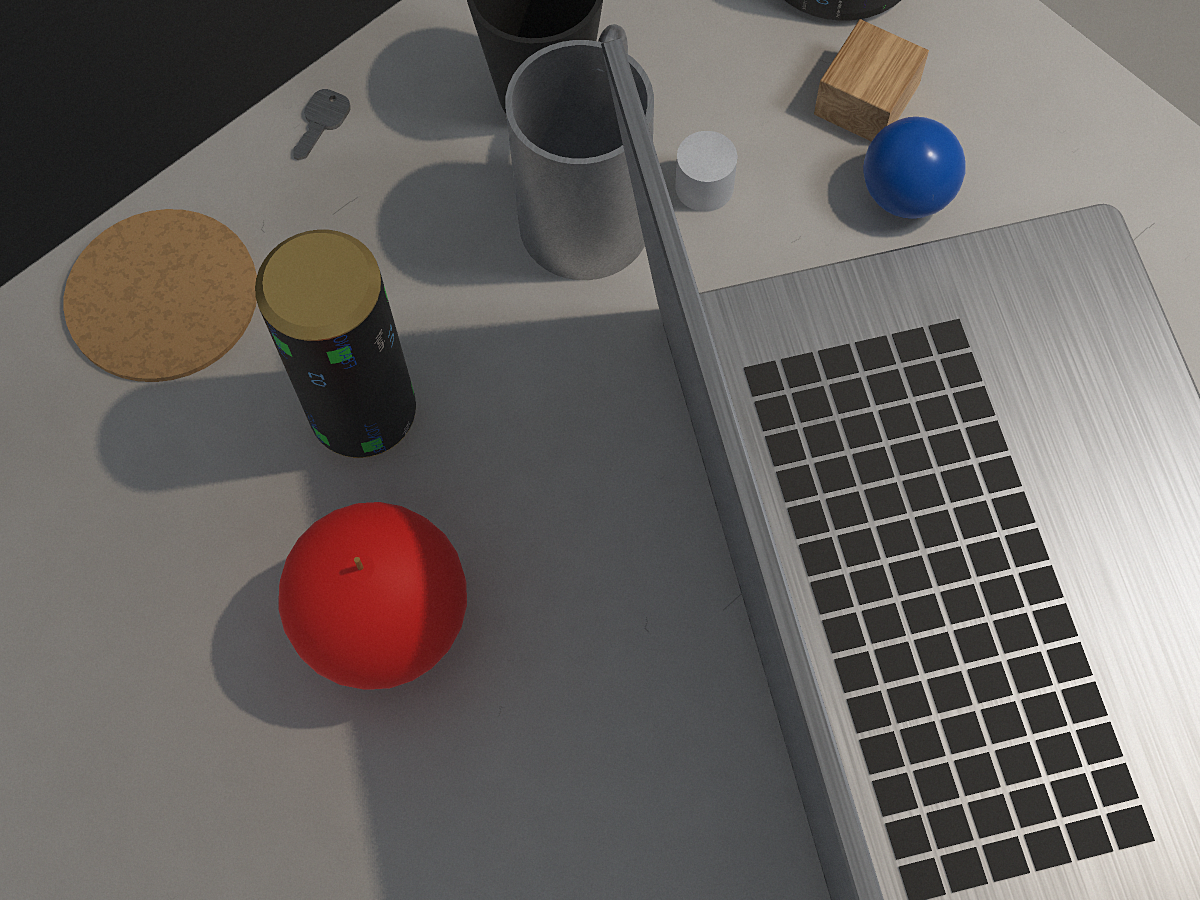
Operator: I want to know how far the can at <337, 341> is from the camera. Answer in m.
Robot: 0.675
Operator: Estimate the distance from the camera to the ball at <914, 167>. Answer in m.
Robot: 0.797
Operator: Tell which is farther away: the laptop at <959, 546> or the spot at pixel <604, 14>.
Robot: spot at pixel <604, 14>
